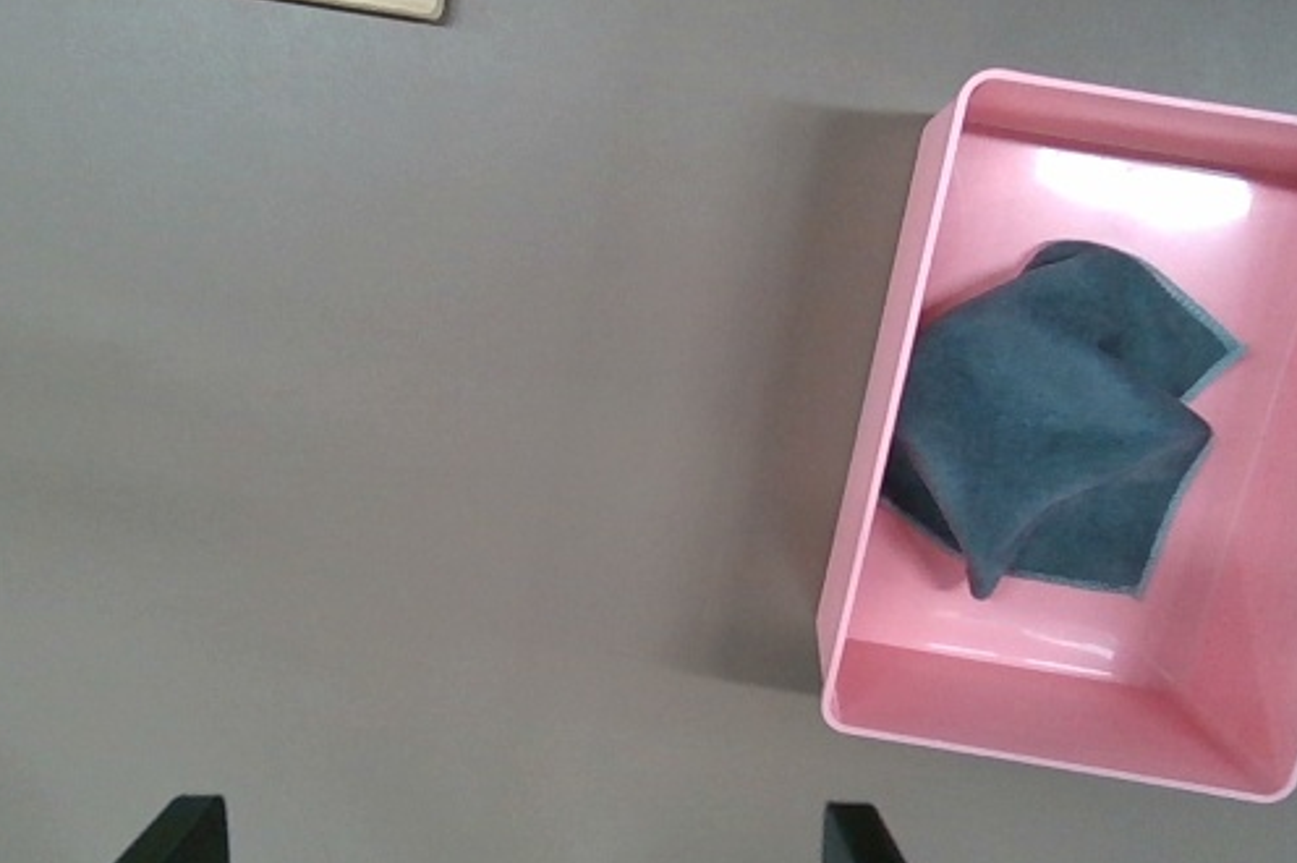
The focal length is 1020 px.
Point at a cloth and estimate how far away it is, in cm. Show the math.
Position in the image: (1047, 440)
Opposite edges: (973, 590), (1124, 254)
Span in pixels = √((1124 − 973)² + (590 − 254)²) = 368 px
True span ≈ 19.4 cm
Distance = focal length × true span ÷ span in pixels = 1020 × 19.4 ÷ 368 = 53.8 cm
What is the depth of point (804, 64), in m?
0.529
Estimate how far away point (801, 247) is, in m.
0.553
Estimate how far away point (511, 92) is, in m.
0.543
